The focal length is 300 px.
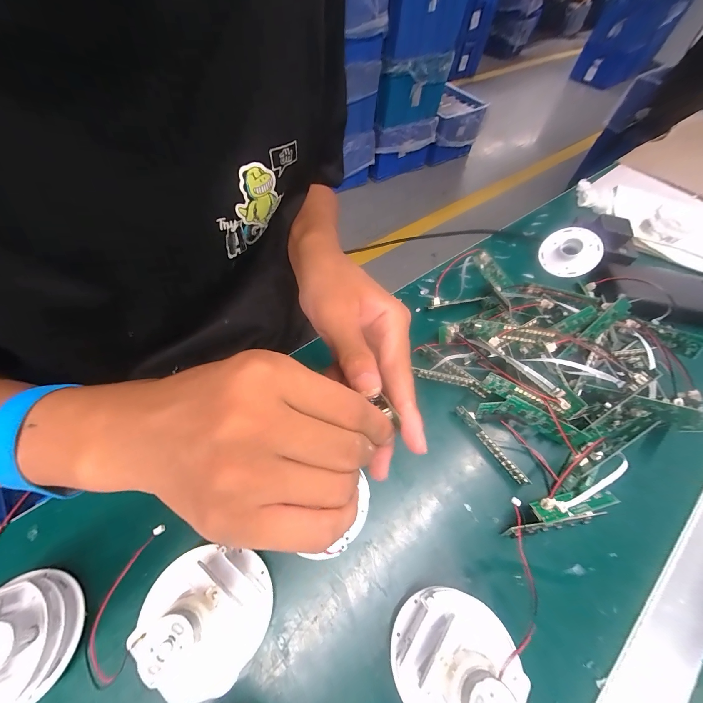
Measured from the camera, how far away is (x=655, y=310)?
351 mm

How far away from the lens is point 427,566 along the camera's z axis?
22.8 centimetres

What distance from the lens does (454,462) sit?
0.270 m

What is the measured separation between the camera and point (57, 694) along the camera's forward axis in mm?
186

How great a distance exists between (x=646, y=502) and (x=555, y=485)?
3.06 inches

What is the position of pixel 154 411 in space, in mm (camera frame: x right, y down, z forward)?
(-86, 26, 129)

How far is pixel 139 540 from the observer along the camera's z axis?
8.83 inches

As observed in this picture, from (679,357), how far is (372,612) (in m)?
0.361

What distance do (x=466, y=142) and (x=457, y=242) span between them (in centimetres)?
90.9

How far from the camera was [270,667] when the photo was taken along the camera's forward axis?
0.638ft

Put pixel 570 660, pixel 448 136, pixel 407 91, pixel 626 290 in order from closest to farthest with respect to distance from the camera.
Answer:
pixel 570 660
pixel 626 290
pixel 407 91
pixel 448 136

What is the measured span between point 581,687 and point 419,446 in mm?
217

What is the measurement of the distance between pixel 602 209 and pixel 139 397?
0.651 metres

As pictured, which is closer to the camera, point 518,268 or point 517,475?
point 517,475

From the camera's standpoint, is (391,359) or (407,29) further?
(407,29)

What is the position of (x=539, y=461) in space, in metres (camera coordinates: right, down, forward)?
(0.171, 0.100, 0.270)

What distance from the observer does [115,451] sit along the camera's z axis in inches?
5.29

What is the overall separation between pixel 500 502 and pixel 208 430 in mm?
251

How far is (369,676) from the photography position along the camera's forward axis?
0.195m

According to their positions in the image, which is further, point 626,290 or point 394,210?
point 394,210

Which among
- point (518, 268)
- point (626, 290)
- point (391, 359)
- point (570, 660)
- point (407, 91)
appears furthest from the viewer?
point (407, 91)

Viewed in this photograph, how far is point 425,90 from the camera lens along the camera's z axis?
4.830 feet

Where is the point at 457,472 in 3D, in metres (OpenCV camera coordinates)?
(0.096, 0.109, 0.266)
